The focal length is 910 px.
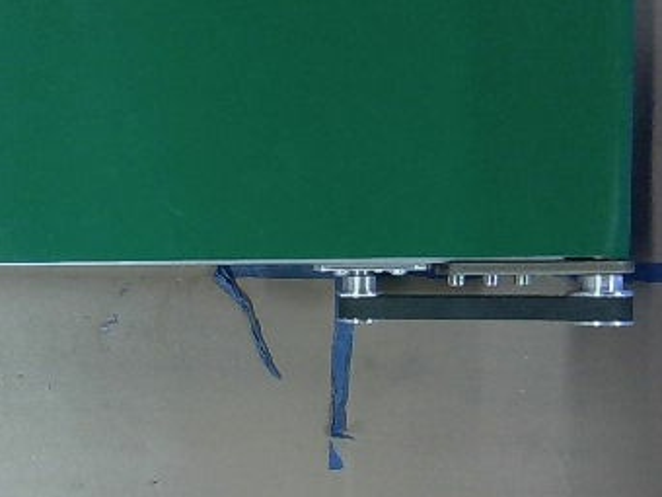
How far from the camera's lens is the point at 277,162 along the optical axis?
38.5 centimetres

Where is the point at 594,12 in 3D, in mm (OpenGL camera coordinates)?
(108, 97, -402)

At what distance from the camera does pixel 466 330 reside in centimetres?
46.4

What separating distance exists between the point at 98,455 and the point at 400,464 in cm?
15.3

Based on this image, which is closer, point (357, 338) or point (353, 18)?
point (353, 18)

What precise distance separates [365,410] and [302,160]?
141mm

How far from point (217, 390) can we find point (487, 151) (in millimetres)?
174

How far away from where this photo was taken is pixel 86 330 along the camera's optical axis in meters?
0.442

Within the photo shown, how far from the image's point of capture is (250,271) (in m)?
0.452

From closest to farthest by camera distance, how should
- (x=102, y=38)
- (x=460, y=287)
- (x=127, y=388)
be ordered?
1. (x=102, y=38)
2. (x=460, y=287)
3. (x=127, y=388)

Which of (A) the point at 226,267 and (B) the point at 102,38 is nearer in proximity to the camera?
(B) the point at 102,38

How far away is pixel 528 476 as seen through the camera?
18.36 inches

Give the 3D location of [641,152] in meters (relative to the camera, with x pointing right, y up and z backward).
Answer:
(0.152, 0.046, -0.475)

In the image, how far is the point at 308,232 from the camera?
385mm

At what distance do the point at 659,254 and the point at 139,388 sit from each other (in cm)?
26.8

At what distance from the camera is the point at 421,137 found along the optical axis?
0.392 metres

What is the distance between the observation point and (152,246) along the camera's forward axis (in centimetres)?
37.6

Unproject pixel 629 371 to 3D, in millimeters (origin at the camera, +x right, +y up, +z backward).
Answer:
(149, -62, -473)

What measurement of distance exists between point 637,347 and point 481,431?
0.088 metres

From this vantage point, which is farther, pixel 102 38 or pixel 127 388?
pixel 127 388

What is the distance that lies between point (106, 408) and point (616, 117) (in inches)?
10.62

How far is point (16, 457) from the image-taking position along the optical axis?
1.433 ft

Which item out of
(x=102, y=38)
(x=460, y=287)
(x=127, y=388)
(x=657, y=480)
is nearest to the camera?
(x=102, y=38)
